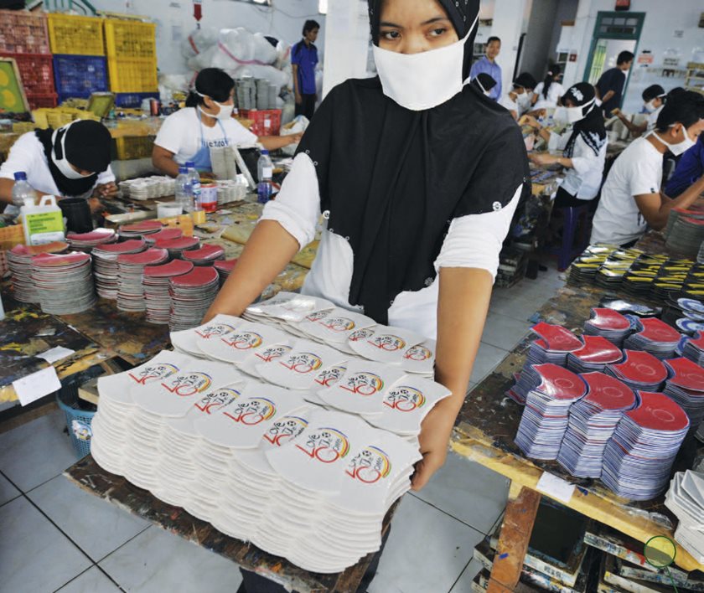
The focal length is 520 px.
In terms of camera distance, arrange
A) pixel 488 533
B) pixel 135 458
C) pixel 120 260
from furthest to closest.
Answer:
pixel 488 533
pixel 120 260
pixel 135 458

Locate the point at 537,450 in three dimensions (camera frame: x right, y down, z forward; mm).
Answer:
(516, 428, 1439)

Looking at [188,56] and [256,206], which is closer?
[256,206]

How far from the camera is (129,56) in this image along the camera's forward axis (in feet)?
19.2

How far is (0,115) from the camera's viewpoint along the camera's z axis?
4.79 metres

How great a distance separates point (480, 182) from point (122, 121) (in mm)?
4926

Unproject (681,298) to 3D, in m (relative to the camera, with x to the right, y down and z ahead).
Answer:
(1.42, 0.01, 2.23)

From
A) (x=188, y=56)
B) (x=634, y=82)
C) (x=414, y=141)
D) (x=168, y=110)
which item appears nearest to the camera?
(x=414, y=141)

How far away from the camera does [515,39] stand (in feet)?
27.9

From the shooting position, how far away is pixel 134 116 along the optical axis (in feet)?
18.3

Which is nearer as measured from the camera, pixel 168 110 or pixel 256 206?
pixel 256 206

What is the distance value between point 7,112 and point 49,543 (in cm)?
440

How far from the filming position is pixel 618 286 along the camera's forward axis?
2523 millimetres

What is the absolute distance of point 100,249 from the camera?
199 centimetres

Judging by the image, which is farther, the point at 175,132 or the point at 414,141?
the point at 175,132

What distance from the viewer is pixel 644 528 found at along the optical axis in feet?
4.12

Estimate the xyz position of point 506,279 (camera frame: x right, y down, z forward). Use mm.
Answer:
(1442, -160, 4824)

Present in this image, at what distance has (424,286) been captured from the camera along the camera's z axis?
1.34 m

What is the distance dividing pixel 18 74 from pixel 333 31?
297 centimetres

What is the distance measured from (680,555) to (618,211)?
10.4 feet

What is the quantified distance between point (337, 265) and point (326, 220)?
0.13 m

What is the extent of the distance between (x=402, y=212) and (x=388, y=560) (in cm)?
157

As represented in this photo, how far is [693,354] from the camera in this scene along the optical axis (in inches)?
67.3
